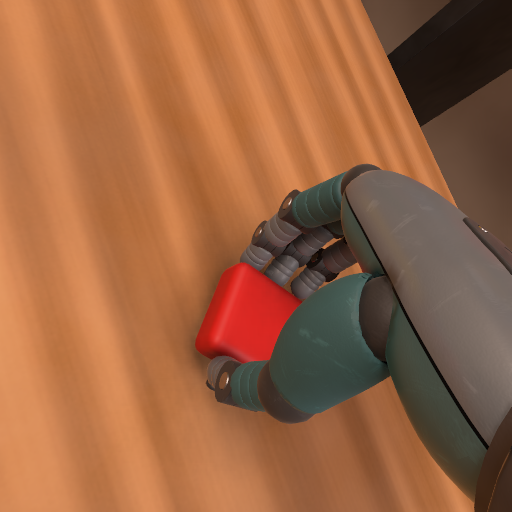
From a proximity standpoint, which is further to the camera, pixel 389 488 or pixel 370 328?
pixel 389 488

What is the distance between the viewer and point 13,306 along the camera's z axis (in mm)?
154

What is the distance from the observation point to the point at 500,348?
70mm

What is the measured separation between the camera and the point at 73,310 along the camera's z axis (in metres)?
0.166

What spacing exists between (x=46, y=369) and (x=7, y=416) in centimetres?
2.0

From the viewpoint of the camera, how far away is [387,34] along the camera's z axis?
1.327 m

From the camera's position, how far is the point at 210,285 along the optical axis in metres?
0.210

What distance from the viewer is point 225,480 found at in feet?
0.590

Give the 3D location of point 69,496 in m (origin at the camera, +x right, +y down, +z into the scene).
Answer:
(-0.069, 0.089, 0.144)

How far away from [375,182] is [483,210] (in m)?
1.291

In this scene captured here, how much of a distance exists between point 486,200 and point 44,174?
4.316ft

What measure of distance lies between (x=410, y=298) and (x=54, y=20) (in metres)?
0.231

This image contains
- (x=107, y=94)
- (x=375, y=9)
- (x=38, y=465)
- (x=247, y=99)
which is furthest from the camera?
(x=375, y=9)

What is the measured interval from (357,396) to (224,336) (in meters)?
0.117

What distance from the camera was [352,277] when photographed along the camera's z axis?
104mm

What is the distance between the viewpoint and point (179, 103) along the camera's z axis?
0.240 m

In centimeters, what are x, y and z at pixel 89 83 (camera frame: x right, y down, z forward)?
(-8.9, -9.2, 20.7)

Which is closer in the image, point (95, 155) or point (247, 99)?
point (95, 155)

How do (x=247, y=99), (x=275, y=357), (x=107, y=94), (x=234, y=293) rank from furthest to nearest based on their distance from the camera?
1. (x=247, y=99)
2. (x=107, y=94)
3. (x=234, y=293)
4. (x=275, y=357)

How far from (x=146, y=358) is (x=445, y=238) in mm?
137

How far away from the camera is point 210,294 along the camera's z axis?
0.682ft

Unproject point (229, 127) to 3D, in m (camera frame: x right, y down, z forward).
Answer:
(-0.018, -0.086, 0.259)

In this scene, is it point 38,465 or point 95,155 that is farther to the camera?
point 95,155
